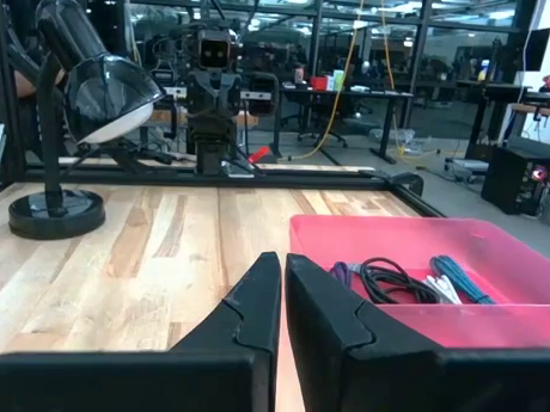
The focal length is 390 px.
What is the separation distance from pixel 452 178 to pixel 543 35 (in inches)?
55.79

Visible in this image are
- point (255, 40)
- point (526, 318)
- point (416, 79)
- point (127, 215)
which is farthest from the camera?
point (416, 79)

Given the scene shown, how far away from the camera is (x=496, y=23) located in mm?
4758

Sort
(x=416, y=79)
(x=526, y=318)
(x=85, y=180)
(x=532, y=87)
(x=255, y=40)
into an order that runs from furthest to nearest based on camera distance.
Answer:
(x=416, y=79), (x=255, y=40), (x=532, y=87), (x=85, y=180), (x=526, y=318)

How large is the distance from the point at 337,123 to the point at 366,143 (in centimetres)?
45.9

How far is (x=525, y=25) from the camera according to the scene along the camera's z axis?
469.6cm

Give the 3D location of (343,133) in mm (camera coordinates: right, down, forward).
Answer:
(861, -924, 4985)

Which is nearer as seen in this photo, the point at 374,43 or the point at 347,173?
the point at 347,173

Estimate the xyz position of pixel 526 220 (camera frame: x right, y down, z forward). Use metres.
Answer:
(1.929, 0.111, 3.082)

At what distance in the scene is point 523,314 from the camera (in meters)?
0.324

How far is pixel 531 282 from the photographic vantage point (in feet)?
1.411

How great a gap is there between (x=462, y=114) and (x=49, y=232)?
209.13 inches

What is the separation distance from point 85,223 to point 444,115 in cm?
515.8

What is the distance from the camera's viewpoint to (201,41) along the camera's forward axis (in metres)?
0.568

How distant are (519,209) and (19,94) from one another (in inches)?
137.13

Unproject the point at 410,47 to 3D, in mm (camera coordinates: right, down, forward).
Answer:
(1591, -1872, 4654)

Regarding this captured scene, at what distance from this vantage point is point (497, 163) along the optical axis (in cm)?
335.6

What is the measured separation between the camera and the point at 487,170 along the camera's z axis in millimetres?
3480

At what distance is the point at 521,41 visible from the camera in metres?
3.644

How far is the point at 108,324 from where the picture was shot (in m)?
0.353

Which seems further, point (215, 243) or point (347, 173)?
point (347, 173)

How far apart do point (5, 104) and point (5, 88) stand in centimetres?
2.6
